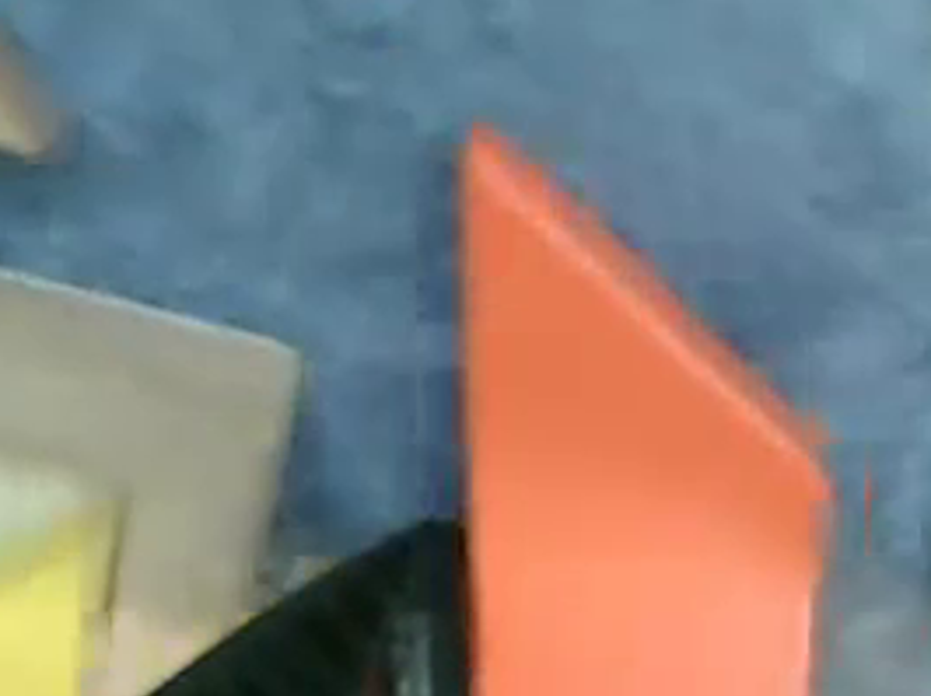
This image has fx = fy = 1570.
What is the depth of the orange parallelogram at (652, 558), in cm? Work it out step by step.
Actual size ~ 2.5 cm
Edges: (470, 563), (823, 554)
Size in the image = sqrt((823 - 470)**2 + (563 - 554)**2) = 353 px
Distance = focal length * actual size / size in the image = 1570 * 2.5 / 353 = 11.1 cm
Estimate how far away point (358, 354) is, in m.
0.115
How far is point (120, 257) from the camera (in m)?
0.112
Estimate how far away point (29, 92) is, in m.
0.102
